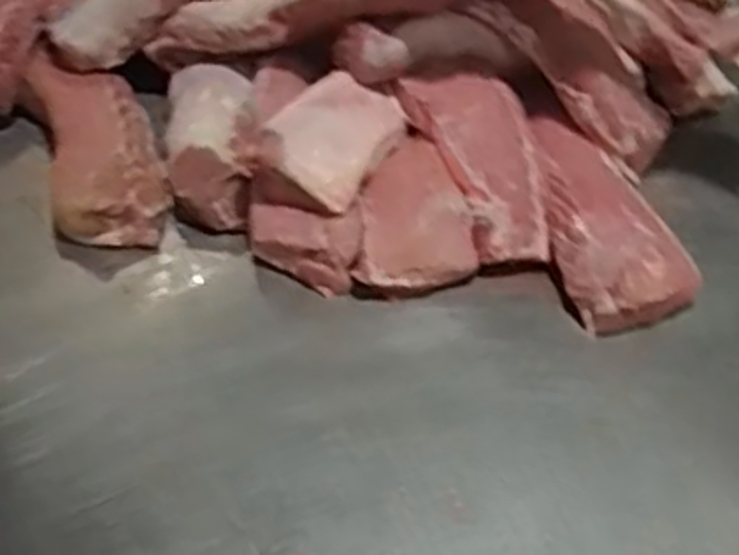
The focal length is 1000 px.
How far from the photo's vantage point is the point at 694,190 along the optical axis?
3.978ft

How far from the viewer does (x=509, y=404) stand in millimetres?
938

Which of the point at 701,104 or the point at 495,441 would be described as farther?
the point at 701,104

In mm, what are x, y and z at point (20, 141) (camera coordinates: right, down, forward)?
(-435, -169, 1243)

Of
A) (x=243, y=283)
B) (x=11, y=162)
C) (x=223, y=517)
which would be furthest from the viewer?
(x=11, y=162)

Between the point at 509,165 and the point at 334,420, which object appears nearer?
the point at 334,420

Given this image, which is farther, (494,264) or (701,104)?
(701,104)

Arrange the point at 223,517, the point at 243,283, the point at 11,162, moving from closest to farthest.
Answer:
the point at 223,517 < the point at 243,283 < the point at 11,162

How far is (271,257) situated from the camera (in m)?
1.072

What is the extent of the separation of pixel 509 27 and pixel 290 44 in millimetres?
272

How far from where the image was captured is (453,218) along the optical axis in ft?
3.531

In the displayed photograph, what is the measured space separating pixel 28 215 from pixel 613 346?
64.2cm

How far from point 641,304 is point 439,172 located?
10.16 inches

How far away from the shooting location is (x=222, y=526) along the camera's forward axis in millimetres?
843

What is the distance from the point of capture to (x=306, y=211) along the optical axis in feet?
3.536

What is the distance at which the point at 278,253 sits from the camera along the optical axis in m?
1.068

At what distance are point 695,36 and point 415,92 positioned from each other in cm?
36.4

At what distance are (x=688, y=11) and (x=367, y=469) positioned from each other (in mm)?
745

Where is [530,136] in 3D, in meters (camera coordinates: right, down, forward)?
(0.186, -0.163, 1.154)

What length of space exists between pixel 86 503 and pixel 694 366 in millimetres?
593

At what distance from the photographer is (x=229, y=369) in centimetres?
96.7

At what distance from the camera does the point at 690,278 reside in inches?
40.28

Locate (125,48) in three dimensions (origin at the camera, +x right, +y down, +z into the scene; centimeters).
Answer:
(-31.1, -29.2, 127.3)
